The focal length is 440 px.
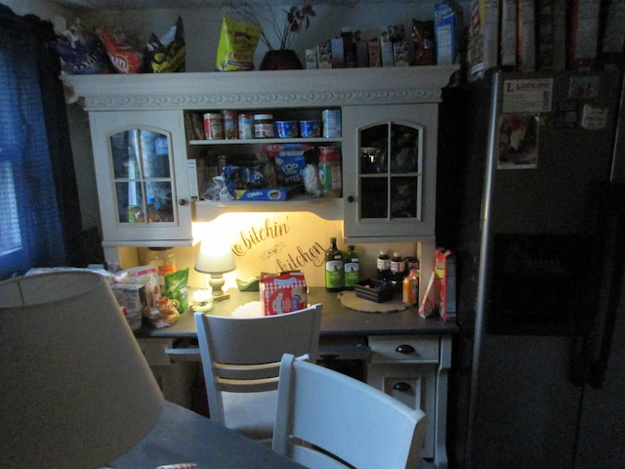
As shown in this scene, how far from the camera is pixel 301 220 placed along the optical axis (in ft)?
7.20

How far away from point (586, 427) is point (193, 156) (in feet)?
6.33

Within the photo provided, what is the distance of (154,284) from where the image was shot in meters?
1.86

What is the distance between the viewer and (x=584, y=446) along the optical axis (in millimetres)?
1711

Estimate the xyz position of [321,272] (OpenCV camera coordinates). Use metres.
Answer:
(0.05, 0.19, 2.26)

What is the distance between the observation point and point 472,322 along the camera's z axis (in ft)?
5.56

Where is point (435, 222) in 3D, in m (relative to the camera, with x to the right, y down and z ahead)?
(0.53, -0.05, 1.90)

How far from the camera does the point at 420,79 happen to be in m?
1.73

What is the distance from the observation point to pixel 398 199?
1.89 m

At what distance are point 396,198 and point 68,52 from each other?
1444mm

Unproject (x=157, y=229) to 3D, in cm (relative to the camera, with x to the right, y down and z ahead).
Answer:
(-68, -2, 193)

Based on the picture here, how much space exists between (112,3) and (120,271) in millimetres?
1177

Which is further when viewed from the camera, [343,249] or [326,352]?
[343,249]

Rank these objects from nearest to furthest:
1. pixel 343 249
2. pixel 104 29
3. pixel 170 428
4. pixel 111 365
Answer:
pixel 111 365
pixel 170 428
pixel 104 29
pixel 343 249

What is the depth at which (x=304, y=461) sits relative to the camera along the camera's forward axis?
1.07m

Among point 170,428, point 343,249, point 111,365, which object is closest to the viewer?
point 111,365

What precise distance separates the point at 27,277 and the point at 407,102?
4.93ft

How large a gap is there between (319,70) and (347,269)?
0.94 metres

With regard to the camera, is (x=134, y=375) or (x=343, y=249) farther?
(x=343, y=249)

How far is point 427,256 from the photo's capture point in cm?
194

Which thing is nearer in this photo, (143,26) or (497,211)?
(497,211)

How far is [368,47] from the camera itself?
1.88 m

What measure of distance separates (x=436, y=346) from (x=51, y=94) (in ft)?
6.15
